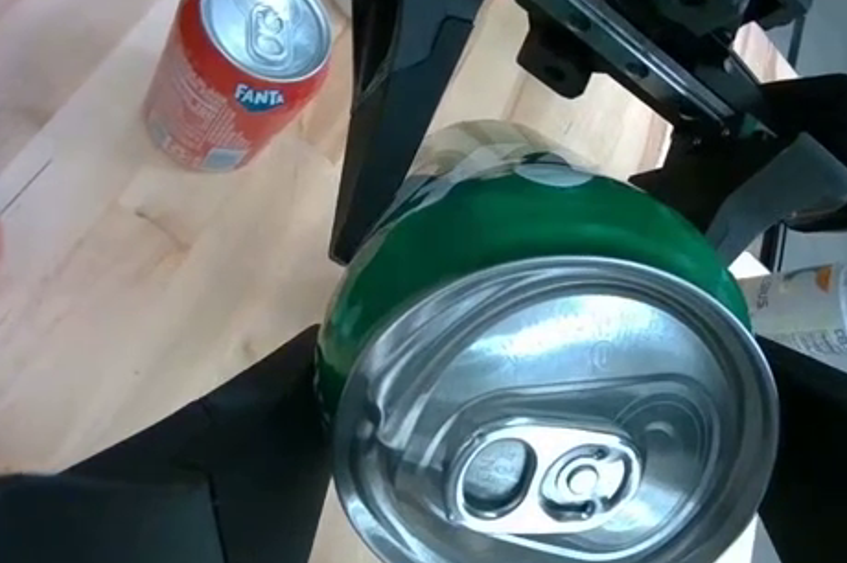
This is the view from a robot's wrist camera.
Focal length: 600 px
Would the silver can at pixel (822, 306) need a longer hook than the green Sprite can at pixel (549, 389) to pull it in to the camera?
Yes
If a pointer moved straight across the picture from right to left, would it pass the silver can at pixel (822, 306) before the green Sprite can at pixel (549, 389)?
Yes
Dragging the mouse pointer from the silver can at pixel (822, 306) to the green Sprite can at pixel (549, 389) in this image, which way would it move, left or right?
Left
To get the green Sprite can at pixel (549, 389) sharp after focusing on the silver can at pixel (822, 306), would the focus have to move farther out?
No
